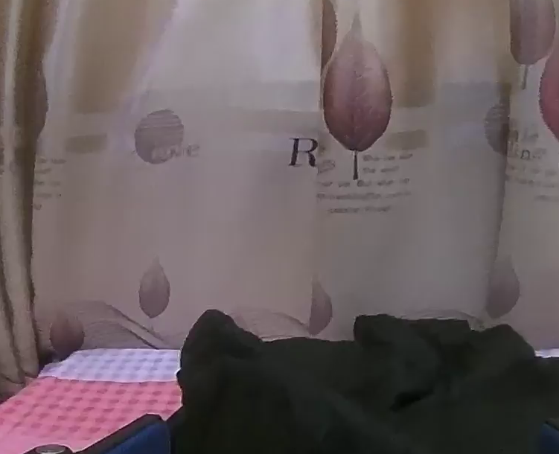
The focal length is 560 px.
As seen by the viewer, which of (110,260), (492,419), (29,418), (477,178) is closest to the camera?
(492,419)

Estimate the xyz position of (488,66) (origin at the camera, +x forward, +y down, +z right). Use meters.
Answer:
(0.657, -0.212, 0.260)

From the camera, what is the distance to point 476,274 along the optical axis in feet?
2.364

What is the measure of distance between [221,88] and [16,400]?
1.632ft

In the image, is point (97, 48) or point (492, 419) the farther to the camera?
point (97, 48)

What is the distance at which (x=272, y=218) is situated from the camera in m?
0.770

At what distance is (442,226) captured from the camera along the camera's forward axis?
715 mm

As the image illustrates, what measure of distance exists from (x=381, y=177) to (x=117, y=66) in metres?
0.401

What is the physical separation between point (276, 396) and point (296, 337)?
1.776 ft

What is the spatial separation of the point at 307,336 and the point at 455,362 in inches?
9.01

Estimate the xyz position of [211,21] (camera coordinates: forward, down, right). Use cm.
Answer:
(74.4, -28.9, -10.2)

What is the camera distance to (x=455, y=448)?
44.5 cm

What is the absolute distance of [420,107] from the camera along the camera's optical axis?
677 millimetres

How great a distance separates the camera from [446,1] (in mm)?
656

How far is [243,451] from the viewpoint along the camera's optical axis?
261mm

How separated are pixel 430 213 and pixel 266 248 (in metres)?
0.230

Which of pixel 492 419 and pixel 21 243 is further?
pixel 21 243

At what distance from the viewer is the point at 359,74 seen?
0.650 metres

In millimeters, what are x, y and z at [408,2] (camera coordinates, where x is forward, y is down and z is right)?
(657, -291, 155)

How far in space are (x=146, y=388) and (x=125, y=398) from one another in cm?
3.7

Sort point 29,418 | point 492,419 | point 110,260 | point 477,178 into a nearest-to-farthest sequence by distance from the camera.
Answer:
1. point 492,419
2. point 29,418
3. point 477,178
4. point 110,260

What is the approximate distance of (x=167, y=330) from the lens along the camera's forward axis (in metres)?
0.836

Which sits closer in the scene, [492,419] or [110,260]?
[492,419]
